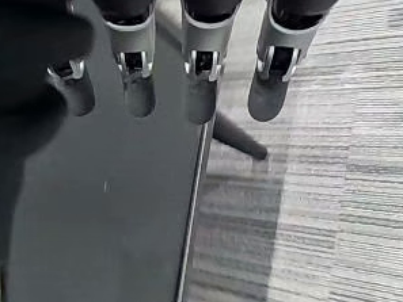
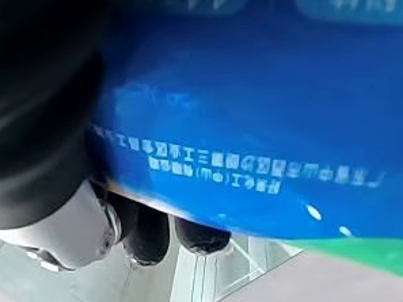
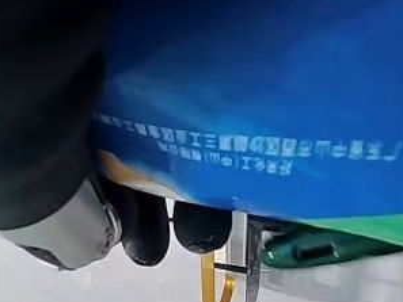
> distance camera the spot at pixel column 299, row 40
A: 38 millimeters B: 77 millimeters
B
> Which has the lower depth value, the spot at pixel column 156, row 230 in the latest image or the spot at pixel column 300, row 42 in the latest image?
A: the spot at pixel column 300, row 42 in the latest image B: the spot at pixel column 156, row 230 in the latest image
A
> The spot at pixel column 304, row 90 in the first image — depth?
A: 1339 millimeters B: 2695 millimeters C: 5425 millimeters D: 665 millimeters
D
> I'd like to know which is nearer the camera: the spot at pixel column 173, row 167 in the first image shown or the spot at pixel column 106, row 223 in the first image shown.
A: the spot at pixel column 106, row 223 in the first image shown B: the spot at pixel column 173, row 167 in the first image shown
A
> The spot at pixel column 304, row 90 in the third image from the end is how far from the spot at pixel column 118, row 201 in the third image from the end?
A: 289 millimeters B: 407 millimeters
B
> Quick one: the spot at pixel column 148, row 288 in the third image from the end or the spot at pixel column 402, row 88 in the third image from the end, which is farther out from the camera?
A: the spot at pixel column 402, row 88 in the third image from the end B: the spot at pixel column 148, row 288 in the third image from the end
A
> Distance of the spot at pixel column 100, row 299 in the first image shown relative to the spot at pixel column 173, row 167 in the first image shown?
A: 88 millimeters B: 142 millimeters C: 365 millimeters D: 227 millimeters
B
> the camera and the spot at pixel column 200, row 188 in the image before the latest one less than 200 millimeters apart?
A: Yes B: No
A
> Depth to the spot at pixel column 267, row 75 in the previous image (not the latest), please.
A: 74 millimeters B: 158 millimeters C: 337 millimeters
A
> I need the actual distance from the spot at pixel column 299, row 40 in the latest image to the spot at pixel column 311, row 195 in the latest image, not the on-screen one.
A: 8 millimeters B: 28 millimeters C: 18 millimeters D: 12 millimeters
B
